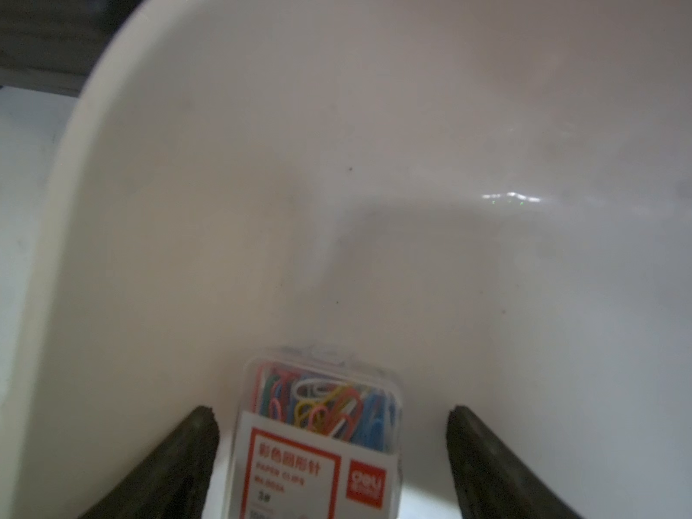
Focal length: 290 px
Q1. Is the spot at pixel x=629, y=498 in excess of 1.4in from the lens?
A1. yes

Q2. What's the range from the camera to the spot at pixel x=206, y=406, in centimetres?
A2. approximately 9.3cm

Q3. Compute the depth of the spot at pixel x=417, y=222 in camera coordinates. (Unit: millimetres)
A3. approximately 102mm

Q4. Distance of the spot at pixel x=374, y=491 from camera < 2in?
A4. no

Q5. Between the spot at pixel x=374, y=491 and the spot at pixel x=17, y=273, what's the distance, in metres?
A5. approximately 0.200m

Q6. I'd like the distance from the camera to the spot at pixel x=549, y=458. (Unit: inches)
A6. approximately 3.7in

